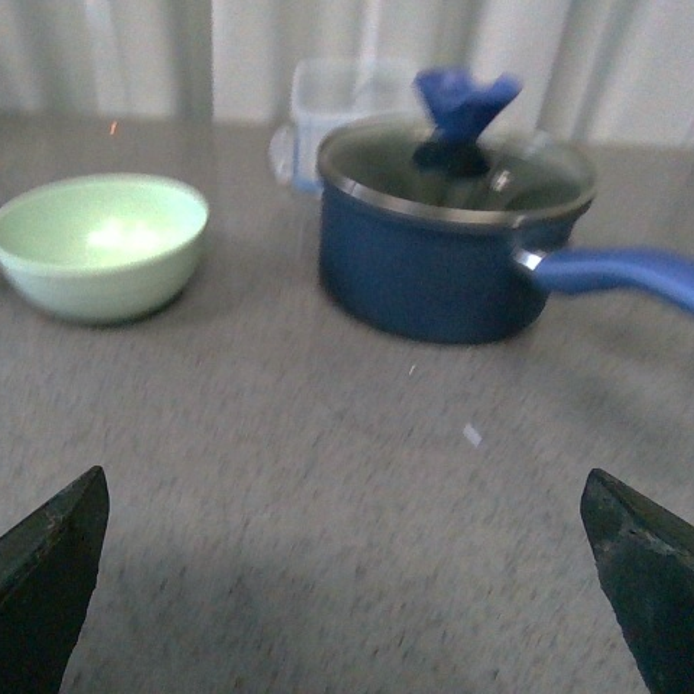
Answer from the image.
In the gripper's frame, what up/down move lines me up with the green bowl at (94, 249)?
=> 7 cm down.
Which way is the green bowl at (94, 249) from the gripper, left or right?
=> Left.
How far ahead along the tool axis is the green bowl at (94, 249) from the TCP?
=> 32 cm.
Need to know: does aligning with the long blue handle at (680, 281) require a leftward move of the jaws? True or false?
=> False.
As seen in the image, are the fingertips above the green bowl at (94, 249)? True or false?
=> False.
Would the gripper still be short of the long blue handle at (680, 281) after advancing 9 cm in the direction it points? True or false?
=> True.
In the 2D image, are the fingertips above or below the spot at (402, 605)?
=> Above.
